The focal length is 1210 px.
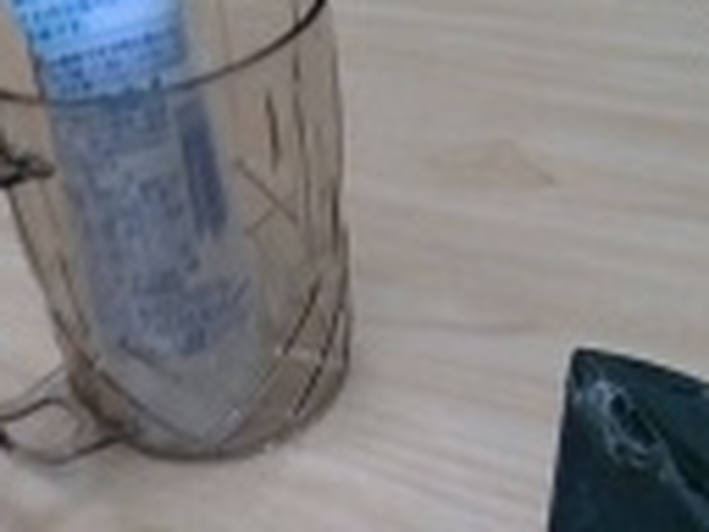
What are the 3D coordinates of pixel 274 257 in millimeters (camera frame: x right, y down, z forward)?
(-17, -1, 254)

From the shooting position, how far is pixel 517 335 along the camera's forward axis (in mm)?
309

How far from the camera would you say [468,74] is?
414 mm

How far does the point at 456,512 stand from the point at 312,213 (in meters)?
0.072

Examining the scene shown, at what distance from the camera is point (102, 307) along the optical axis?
25.3cm

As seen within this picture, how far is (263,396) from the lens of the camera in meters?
0.275

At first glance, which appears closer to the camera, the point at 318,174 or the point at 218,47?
the point at 318,174

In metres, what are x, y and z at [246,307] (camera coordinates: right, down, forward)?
(-0.024, 0.009, 0.258)

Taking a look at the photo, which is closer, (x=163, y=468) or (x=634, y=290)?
(x=163, y=468)

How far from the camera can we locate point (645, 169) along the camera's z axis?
1.186ft

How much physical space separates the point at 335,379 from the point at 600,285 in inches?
3.02

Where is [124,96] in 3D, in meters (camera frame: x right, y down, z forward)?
(-0.042, -0.030, 0.218)

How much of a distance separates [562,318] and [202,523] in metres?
0.106

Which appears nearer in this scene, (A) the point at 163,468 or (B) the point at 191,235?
(B) the point at 191,235

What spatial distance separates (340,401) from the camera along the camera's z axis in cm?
29.6

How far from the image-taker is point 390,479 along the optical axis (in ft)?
0.898

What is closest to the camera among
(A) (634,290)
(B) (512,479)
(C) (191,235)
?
(C) (191,235)

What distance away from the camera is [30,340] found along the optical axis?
1.066 ft

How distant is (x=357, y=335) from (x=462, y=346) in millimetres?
27

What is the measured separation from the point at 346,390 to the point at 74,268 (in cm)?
8.1

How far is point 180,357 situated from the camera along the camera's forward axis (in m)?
0.261

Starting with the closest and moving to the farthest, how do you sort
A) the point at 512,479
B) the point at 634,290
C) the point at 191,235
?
the point at 191,235
the point at 512,479
the point at 634,290

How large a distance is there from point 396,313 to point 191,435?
0.071m
